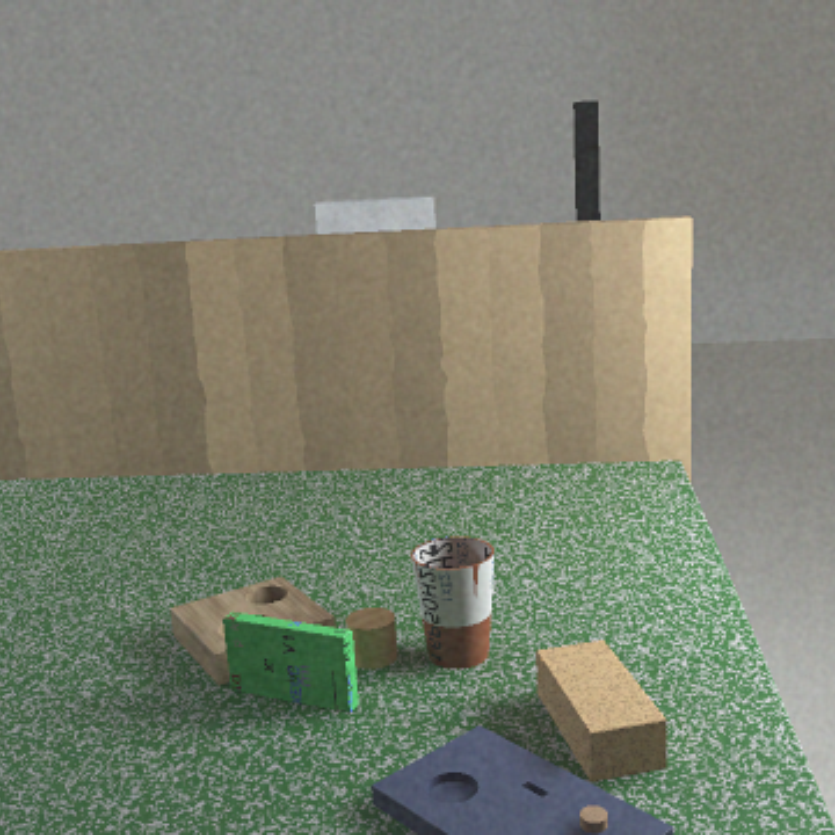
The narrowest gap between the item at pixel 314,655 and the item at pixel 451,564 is 0.068 meters.
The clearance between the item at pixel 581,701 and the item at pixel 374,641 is 0.117 meters.
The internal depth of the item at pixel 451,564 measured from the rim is 0.080 meters.
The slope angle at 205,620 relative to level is 0°.
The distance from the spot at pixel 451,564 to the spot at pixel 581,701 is 0.181 meters.
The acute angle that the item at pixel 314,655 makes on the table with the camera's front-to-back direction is 64°.
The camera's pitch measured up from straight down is 74°.
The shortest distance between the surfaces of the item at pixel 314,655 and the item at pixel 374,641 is 0.047 meters.
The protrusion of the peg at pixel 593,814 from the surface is 0.007 meters.
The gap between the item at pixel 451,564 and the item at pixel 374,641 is 0.020 meters.
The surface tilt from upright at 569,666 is 90°.
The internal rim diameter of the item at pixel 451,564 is 0.057 meters.
